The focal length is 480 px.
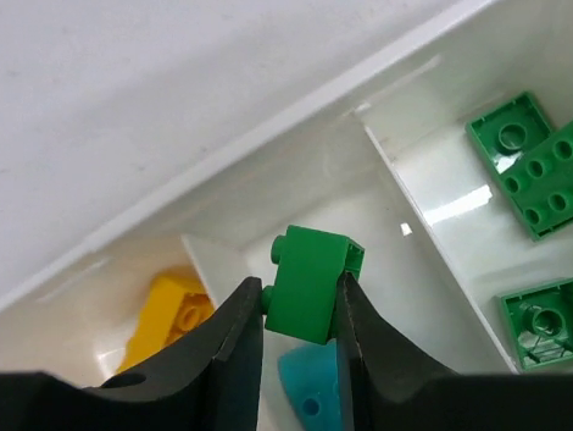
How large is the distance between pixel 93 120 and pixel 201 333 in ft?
0.786

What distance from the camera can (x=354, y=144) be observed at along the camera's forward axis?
0.194 meters

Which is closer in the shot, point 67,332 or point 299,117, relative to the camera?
point 299,117

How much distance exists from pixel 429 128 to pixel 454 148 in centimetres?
2.0

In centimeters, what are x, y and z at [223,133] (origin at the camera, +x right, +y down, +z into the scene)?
(-3.5, -4.6, 27.5)

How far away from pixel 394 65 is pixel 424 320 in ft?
0.414

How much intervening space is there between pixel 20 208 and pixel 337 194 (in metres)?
0.201

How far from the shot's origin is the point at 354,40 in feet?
0.857

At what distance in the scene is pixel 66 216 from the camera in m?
0.296

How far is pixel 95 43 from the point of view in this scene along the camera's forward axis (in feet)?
1.007

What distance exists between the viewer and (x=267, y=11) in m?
0.278

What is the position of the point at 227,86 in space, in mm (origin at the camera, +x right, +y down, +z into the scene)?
(-33, -74, 278)

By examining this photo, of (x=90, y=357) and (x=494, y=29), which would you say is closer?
(x=494, y=29)

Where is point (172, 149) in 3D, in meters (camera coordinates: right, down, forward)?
(-0.065, -0.038, 0.282)

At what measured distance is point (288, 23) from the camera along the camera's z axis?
0.273 metres

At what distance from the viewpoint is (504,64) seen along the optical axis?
0.188m

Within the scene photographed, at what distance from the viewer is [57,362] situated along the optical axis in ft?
0.823

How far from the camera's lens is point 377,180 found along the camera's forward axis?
237 mm

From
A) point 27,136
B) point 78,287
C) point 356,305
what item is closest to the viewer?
point 356,305

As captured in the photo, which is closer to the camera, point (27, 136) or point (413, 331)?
point (413, 331)

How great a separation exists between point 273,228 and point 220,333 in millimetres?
149

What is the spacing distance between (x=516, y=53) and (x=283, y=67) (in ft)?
0.419

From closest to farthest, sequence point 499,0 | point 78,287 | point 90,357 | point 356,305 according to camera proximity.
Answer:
1. point 356,305
2. point 499,0
3. point 78,287
4. point 90,357
